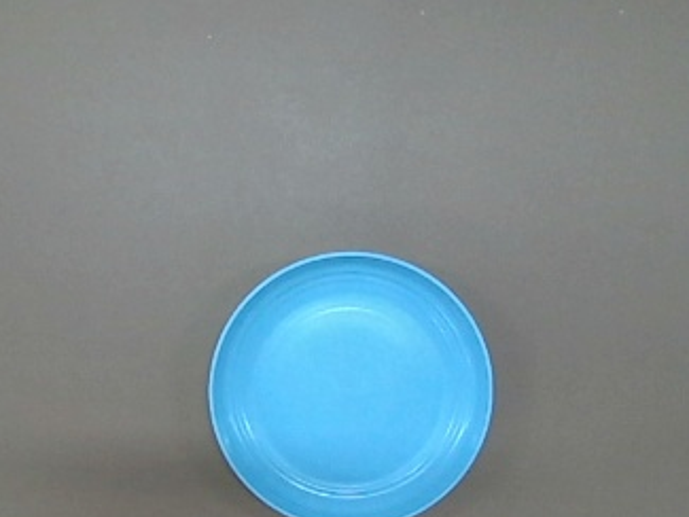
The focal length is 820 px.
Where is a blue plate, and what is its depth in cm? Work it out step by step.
Pixel: (352, 367)
Edges: (210, 390), (490, 390)
Size in the image = 490 - 210 = 280 px
Real size ≈ 19.5 cm
Distance = focal length * real size / size in the image = 820 * 19.5 / 280 = 57.1 cm
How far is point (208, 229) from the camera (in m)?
0.592
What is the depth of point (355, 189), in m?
0.585
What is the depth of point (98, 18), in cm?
58.1
